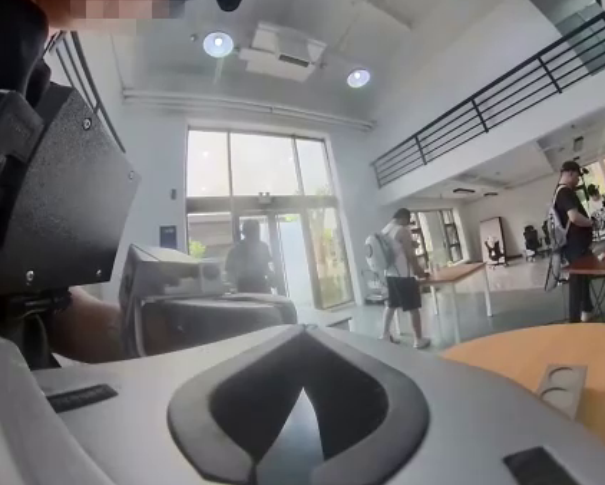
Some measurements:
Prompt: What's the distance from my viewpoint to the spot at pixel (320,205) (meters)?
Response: 5.52 metres

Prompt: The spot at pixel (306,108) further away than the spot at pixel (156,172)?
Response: Yes

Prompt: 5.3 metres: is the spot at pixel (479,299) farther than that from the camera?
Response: No

